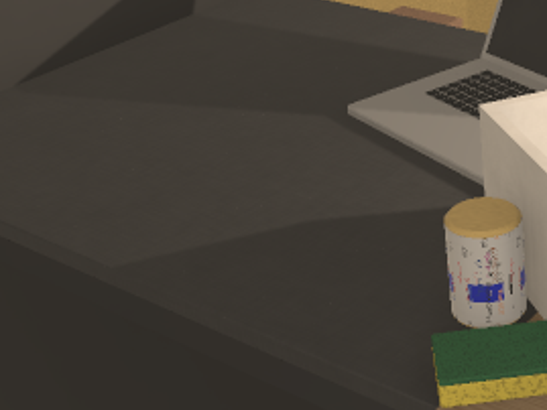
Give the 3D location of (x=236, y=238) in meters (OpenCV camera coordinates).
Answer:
(-0.039, 0.037, 1.365)

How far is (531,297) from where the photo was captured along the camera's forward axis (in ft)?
3.80

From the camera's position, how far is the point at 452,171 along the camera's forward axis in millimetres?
1435

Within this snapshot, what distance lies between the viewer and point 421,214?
135.3cm

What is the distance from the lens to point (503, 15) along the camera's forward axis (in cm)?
167.8

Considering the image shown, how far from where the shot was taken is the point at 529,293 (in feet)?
3.81

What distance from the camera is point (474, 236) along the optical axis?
1.08m

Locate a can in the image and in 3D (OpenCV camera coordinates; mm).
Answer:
(487, 262), at (196, 54, 1095)

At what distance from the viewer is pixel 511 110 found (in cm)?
118.1

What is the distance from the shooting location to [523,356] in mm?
1039
